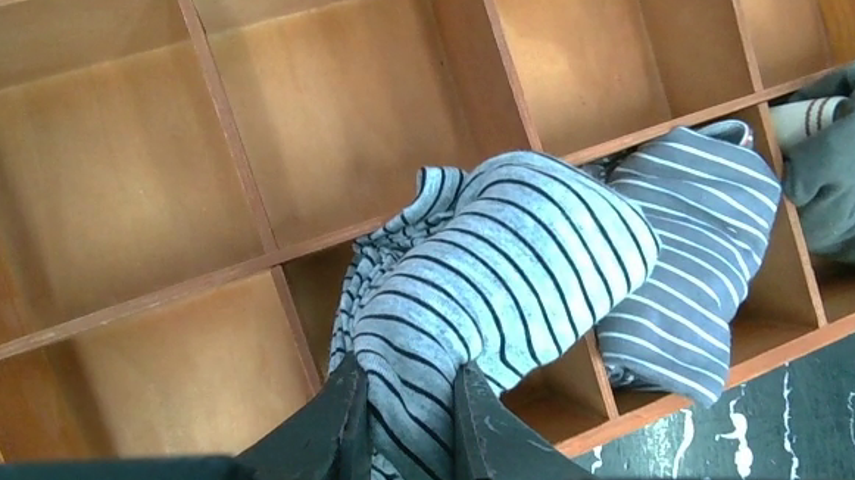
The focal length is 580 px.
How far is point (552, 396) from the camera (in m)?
0.21
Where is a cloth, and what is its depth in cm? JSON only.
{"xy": [509, 253], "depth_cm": 13.6}
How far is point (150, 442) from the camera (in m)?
0.19
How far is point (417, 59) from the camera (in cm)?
20.8
